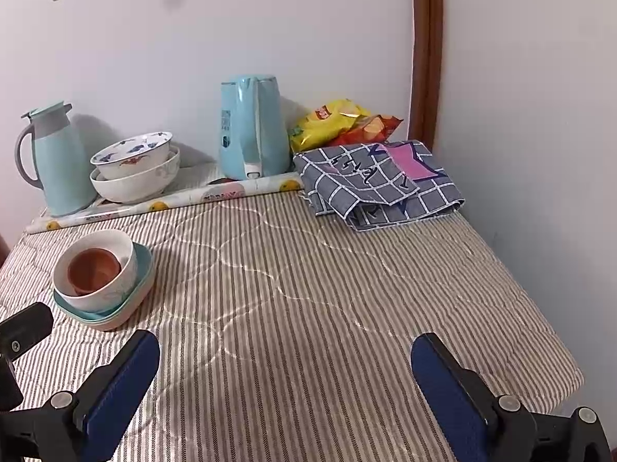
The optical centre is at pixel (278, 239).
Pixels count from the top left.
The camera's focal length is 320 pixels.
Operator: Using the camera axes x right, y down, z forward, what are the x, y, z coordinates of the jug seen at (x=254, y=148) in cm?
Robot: (-5.4, -16.7, 53.2)
